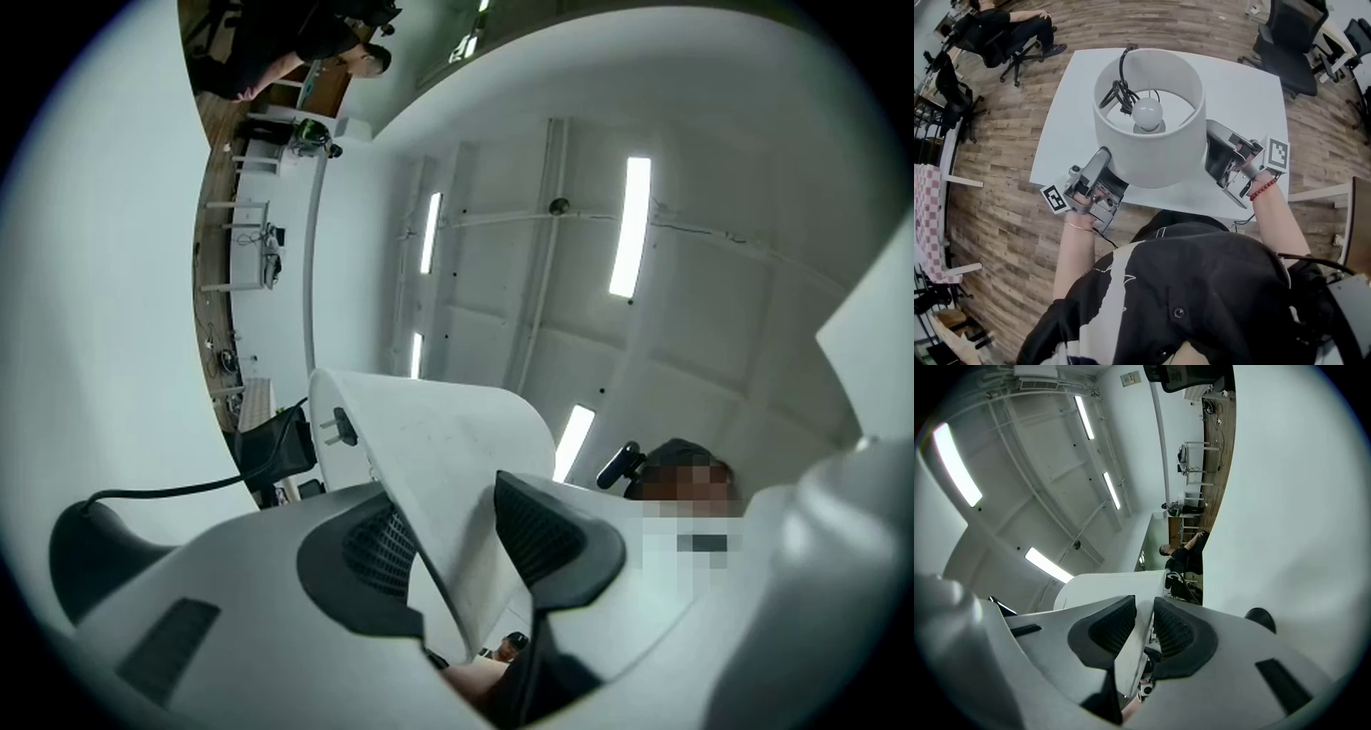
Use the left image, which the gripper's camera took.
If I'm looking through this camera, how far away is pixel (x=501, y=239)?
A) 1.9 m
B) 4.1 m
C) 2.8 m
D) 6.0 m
C
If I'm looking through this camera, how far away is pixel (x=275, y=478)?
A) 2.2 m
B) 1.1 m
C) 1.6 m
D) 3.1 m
B
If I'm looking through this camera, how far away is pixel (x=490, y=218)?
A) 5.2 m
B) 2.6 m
B
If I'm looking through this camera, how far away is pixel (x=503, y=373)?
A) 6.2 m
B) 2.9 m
B
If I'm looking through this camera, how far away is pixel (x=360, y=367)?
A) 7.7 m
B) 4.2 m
B
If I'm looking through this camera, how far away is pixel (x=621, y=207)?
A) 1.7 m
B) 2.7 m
A
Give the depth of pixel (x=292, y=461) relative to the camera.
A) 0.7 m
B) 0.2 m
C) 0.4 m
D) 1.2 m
D
